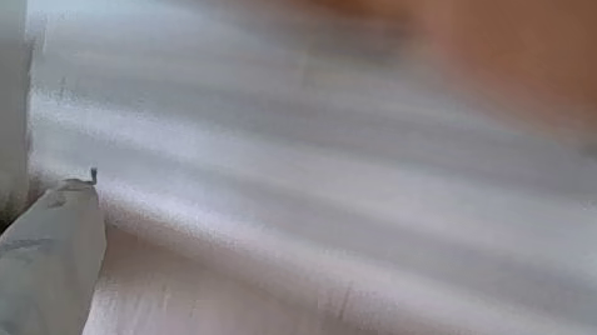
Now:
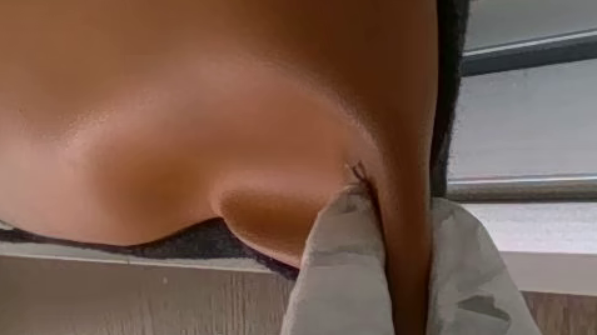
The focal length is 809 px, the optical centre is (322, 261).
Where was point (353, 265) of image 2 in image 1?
moved
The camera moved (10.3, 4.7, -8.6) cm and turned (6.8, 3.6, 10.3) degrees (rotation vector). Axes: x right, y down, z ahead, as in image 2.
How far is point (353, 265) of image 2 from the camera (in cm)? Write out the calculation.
Match in image 1: it moved, so can't triangulate
Depth ≈ 11.7 cm
